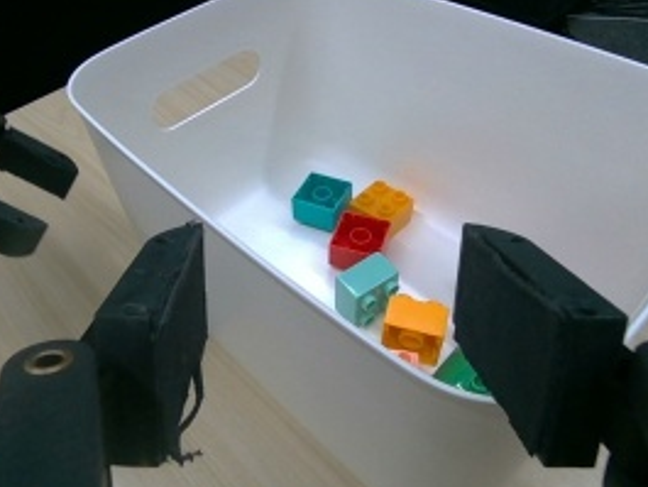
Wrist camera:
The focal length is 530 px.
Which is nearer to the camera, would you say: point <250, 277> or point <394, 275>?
point <250, 277>
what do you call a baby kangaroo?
a joey
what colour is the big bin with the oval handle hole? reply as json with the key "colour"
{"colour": "white"}
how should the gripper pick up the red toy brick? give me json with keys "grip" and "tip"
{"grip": "pinch it gently on two opposite sides", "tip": "come in from above and avoid bumping the bricks next to it"}
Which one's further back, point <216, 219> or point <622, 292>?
point <216, 219>
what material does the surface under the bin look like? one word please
wood
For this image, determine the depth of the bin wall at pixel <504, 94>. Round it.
28 centimetres
